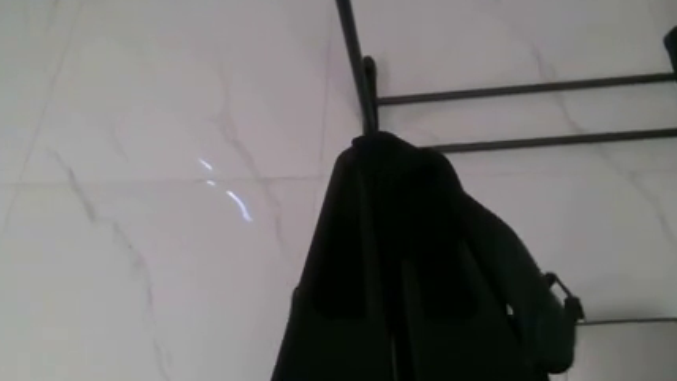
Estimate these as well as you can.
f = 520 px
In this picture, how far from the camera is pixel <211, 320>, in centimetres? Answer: 109.8
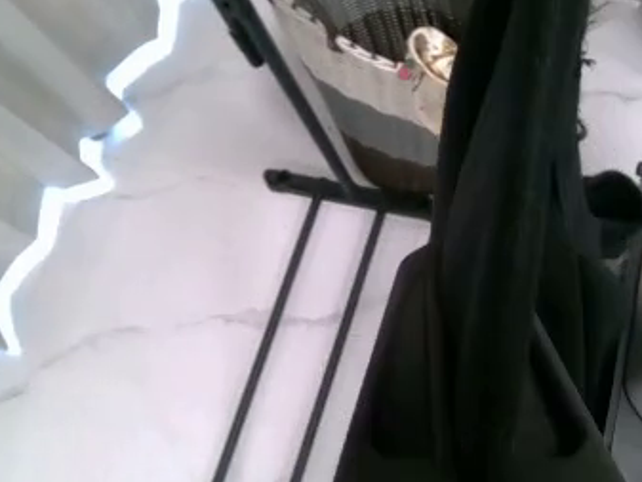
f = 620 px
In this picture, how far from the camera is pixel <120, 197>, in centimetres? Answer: 146.2
